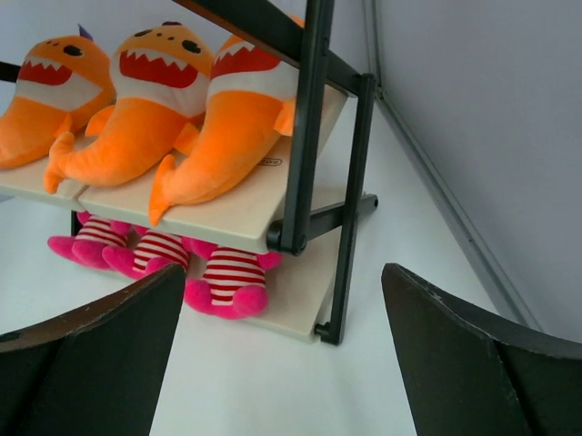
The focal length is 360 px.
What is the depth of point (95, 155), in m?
0.337
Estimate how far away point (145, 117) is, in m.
0.345
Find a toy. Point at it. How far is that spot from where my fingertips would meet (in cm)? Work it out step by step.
Where the fingertips would meet: at (282, 269), depth ≈ 14.9 cm
Toy: at (64, 84), depth ≈ 43.1 cm
Ahead = object depth - fingertip depth = 43.1 - 14.9 = 28.2 cm
Right of the fingertips ≈ -27.4 cm
Down from the fingertips ≈ -18.8 cm
Straight-line distance = sqrt(ahead^2 + right^2 + down^2) = sqrt(28.2^2 + (-27.4)^2 + (-18.8)^2) = 43.6 cm
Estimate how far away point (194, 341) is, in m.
0.494
